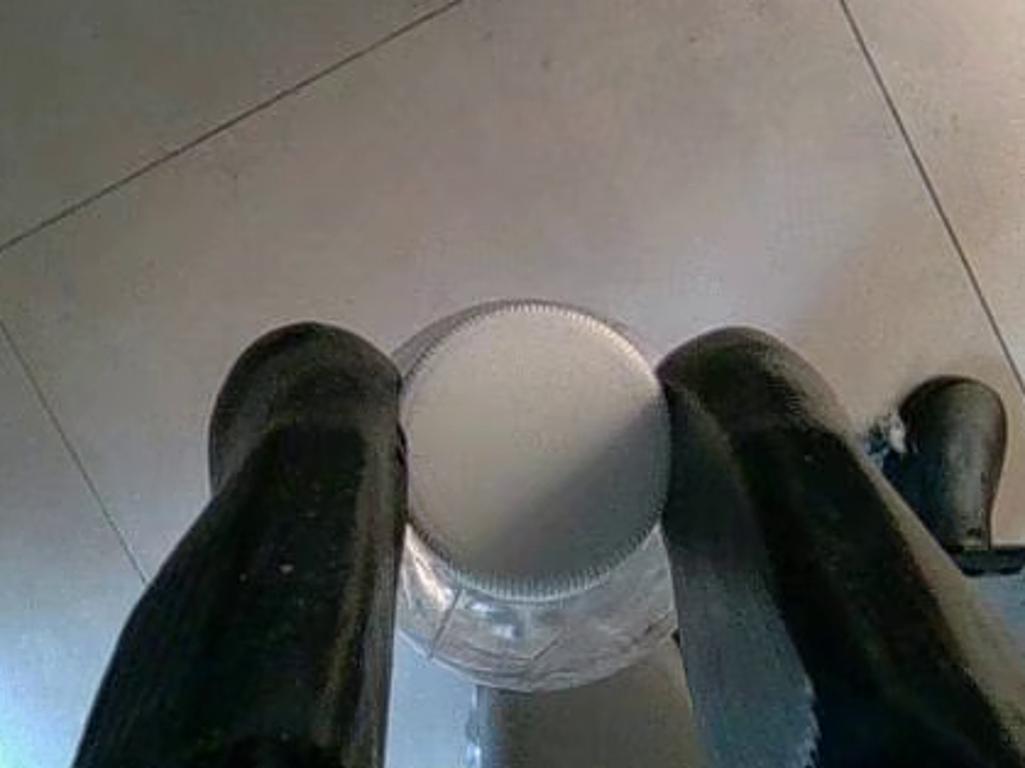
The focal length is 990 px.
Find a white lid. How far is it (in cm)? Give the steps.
Position in the image: (536, 419)
Endpoints: (535, 304), (535, 595)
Size in pixels = 595 - 304 = 291 px
Real size ~ 2.8 cm
Distance from the camera = focal length * real size / size in pixels = 990 * 2.8 / 291 = 9.5 cm
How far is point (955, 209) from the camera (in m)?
0.63
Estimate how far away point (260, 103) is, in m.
0.64
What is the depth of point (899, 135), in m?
0.63
